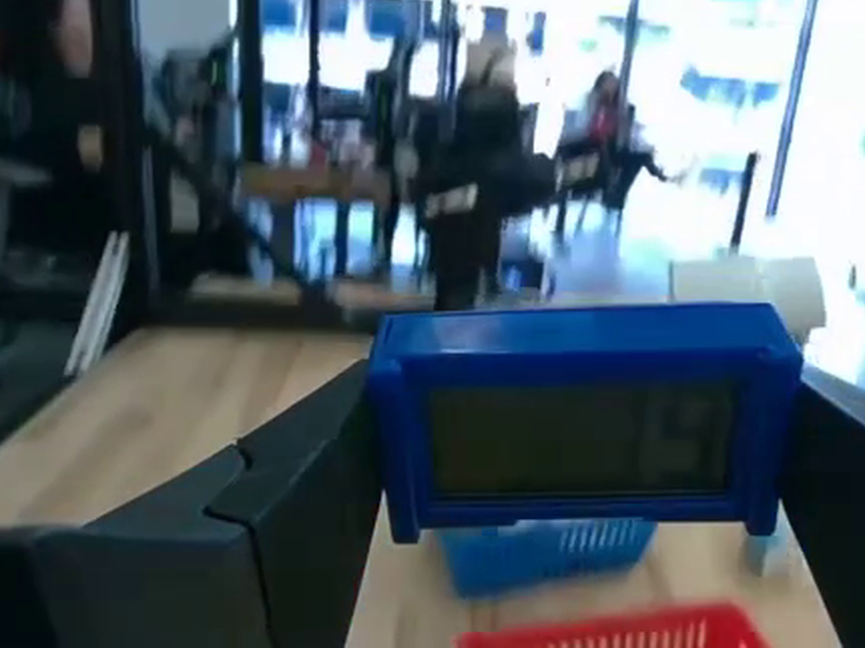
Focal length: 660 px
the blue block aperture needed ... 3.2 centimetres.
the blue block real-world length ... 5.8 centimetres.
